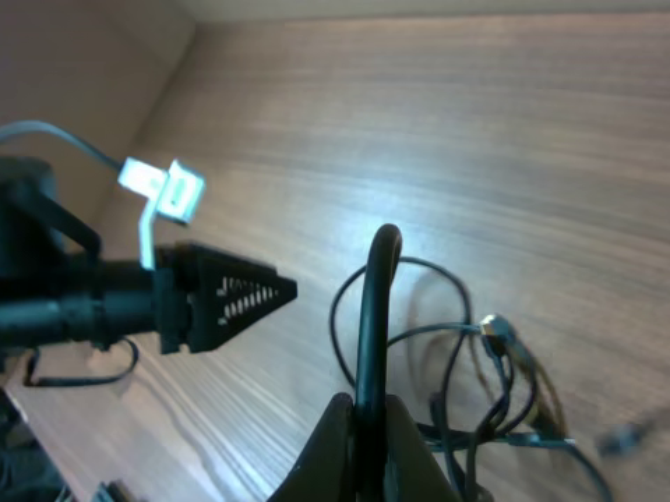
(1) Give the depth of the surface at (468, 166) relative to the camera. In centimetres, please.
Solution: About 48.0 cm from the camera.
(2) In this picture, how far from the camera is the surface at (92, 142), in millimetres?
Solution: The camera is 861 mm from the surface at (92, 142).
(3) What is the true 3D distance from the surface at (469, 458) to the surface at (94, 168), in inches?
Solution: Around 32.2 in.
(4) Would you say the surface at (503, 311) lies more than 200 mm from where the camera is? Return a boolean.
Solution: true
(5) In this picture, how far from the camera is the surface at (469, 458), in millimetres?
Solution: Its depth is about 374 mm.
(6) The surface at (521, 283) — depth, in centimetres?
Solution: Roughly 40.9 cm from the viewpoint.
